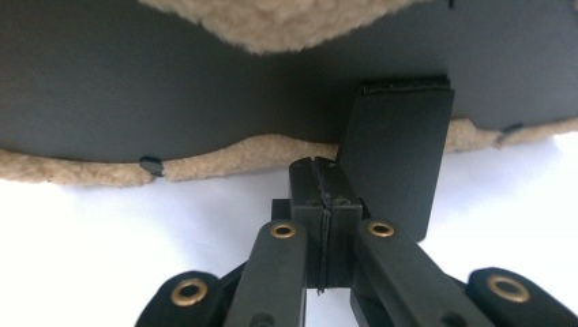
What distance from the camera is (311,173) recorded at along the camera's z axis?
0.096m

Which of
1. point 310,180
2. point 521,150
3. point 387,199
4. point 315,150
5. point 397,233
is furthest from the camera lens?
point 521,150

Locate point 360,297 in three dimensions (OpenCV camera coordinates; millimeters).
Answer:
(18, 34, 75)

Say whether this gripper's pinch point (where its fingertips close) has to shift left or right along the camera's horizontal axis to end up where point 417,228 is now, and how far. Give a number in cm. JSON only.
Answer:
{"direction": "right", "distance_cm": 4.8}

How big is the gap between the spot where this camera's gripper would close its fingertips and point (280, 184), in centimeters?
4.4

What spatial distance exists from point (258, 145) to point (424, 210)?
0.078 metres

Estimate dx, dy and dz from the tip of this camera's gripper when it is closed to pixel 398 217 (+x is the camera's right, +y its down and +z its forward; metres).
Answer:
(0.038, 0.016, 0.013)

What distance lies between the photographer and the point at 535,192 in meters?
0.163

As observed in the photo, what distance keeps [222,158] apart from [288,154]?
0.104 feet

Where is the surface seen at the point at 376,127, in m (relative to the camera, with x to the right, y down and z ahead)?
(0.030, -0.012, 0.100)

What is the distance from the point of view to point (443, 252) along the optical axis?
0.457 feet

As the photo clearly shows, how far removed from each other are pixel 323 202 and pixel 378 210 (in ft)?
0.165

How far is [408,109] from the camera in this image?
0.315 feet

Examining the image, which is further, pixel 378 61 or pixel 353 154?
pixel 353 154

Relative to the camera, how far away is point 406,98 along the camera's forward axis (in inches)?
3.71

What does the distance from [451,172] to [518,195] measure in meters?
0.036

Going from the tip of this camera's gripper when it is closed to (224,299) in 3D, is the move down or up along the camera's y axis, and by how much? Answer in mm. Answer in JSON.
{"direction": "down", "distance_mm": 20}

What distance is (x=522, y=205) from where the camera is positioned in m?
0.158

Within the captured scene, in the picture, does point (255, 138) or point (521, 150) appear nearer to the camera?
point (255, 138)

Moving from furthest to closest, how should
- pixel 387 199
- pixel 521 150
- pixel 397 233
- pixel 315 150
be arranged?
pixel 521 150 → pixel 315 150 → pixel 387 199 → pixel 397 233

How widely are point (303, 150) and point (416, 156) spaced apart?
0.055 metres

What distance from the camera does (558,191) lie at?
0.537ft

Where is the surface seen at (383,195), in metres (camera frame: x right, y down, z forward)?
(0.038, 0.013, 0.119)

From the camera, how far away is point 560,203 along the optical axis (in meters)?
0.159

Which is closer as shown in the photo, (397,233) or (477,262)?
(397,233)

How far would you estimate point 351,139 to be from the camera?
103 mm

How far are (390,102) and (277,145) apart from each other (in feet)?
0.195
